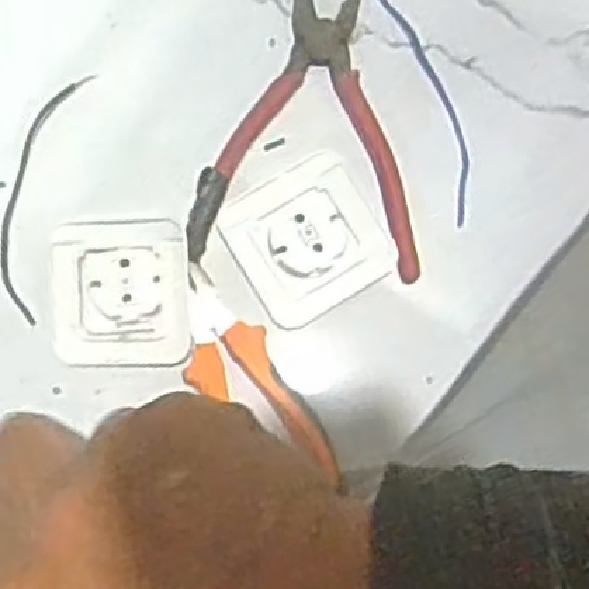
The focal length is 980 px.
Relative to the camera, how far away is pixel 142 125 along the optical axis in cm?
55.9

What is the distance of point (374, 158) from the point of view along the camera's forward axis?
0.558 meters

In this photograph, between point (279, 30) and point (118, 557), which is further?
point (279, 30)

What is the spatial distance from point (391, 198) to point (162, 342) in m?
0.152

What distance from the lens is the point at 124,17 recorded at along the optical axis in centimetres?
57.5

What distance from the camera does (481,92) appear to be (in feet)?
1.880

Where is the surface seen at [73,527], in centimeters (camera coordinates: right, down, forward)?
(-5.7, 6.0, 25.5)

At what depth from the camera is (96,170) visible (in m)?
0.555

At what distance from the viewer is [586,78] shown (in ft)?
1.904

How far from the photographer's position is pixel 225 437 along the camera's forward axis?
10.75 inches

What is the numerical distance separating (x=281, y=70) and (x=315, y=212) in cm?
8.8

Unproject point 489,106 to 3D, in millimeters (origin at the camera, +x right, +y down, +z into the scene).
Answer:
(114, -111, 573)

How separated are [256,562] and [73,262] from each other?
325mm

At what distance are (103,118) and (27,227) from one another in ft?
0.250

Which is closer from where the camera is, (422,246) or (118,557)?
(118,557)

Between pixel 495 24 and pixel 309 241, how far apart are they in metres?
0.178

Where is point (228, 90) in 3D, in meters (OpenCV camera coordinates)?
(-0.038, -0.118, 0.563)

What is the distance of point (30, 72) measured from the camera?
0.565m

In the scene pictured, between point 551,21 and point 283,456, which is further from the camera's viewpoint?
point 551,21

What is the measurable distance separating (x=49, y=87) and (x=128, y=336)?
0.508ft

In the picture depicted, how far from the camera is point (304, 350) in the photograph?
1.780 feet
